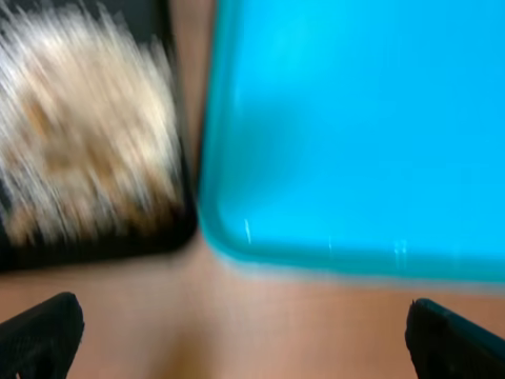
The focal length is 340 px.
Seen from the camera, the glossy teal tray at (392, 152) lies at a depth of 25.4 cm.
To line up with the glossy teal tray at (392, 152), the gripper must shift right.
